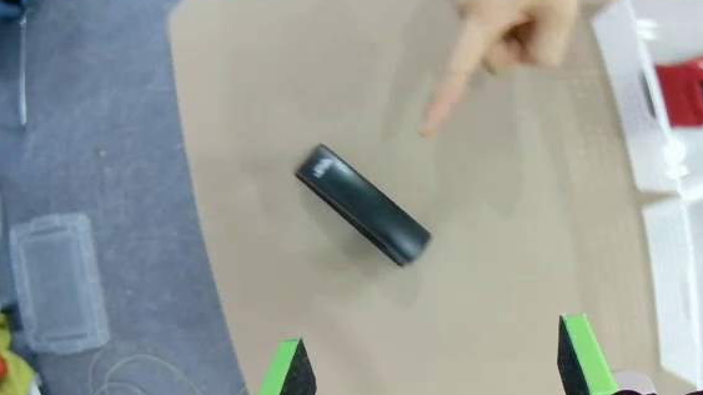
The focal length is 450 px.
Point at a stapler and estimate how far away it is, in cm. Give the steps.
Pixel: (362, 204)
Edges: (306, 157), (421, 255)
Span in the image = √((421 − 306)² + (255 − 157)²) = 151 px
Real span ≈ 11.4 cm
Distance = focal length × real span ÷ span in the image = 450 × 11.4 ÷ 151 = 34.0 cm
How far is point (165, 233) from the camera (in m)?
1.154
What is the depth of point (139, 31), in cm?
114.2
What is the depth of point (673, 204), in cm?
39.7
